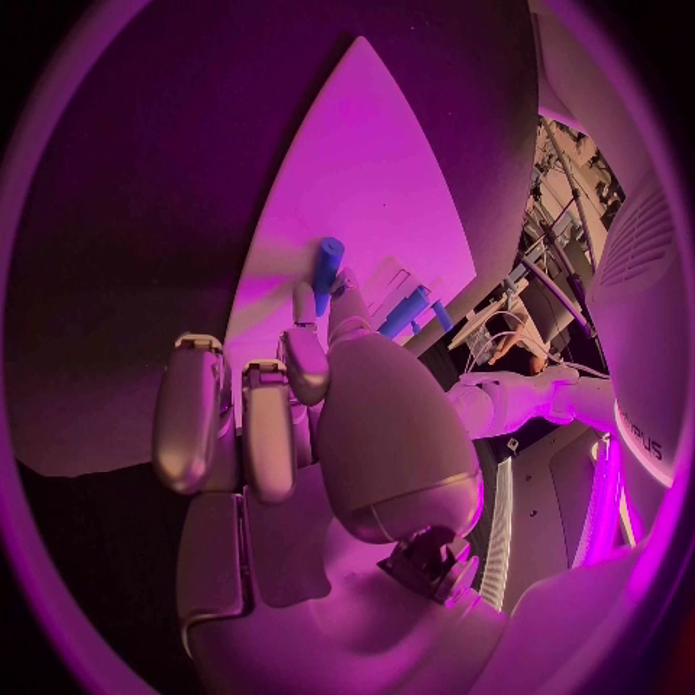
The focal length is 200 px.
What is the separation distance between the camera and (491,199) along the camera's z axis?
158 mm

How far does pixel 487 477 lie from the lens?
190.3cm

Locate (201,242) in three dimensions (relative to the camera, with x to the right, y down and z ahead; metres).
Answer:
(-0.069, -0.041, 0.076)

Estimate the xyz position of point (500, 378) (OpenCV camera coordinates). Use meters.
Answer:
(0.337, 0.054, 0.333)

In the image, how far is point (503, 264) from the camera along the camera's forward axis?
15.39 inches

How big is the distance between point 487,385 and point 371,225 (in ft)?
1.254

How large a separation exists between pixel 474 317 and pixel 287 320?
1682mm

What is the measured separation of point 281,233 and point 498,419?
0.447 metres

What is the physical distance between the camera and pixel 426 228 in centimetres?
14.7

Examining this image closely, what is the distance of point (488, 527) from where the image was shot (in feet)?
4.872

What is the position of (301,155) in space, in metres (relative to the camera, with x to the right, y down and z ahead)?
(-0.018, -0.067, 0.068)

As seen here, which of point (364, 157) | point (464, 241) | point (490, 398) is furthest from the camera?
point (490, 398)

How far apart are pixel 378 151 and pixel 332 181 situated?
0.093 feet

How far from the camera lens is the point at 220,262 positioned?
0.295 ft

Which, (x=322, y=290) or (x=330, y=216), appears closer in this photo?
(x=330, y=216)

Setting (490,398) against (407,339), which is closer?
(490,398)

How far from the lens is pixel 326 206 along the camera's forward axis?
0.094 meters

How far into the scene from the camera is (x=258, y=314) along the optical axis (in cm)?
13.1

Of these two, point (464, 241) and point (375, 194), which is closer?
point (375, 194)

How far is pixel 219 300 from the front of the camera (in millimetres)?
107

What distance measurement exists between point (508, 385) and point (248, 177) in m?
0.481

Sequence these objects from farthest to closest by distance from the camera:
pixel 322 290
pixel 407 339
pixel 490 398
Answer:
pixel 407 339 → pixel 490 398 → pixel 322 290

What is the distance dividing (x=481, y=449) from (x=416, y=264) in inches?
110.37
